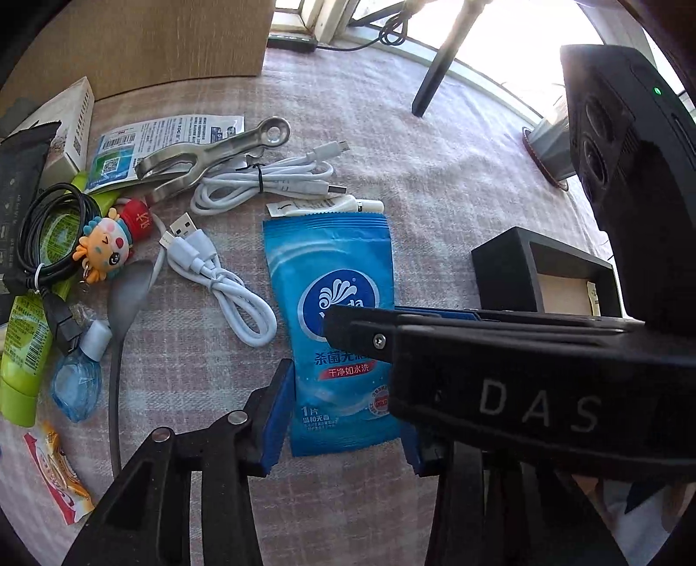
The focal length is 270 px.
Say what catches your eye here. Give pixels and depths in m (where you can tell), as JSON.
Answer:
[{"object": "cartoon keychain", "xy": [105, 247]}, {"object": "spoon", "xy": [126, 296], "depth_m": 0.099}, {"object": "small white tube", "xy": [326, 207], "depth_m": 0.144}, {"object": "green tube", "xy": [26, 348]}, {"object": "black box", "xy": [500, 269], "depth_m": 0.160}, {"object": "blue Vinda wet-wipe packet", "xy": [335, 278], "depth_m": 0.128}]

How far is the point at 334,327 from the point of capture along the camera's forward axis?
0.110 meters

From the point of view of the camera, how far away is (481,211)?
0.207 meters

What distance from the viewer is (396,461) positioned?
13.1 centimetres

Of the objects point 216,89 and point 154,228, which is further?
point 216,89

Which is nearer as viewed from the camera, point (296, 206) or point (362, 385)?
point (362, 385)

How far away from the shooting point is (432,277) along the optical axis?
0.169m

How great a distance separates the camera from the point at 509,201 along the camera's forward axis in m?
0.233

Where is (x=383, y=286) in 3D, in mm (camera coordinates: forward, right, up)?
(134, 20, 4)

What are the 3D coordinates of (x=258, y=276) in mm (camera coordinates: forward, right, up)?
(131, -43, 10)

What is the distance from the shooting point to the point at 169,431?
0.065 m

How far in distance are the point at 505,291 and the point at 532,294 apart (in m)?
0.023

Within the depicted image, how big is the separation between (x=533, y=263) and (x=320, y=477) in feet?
0.592

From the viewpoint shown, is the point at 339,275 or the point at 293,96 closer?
the point at 339,275

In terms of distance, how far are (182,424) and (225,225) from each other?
0.346 ft

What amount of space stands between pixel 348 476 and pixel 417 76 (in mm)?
411

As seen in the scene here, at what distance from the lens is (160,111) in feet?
0.430

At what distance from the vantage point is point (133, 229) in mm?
100
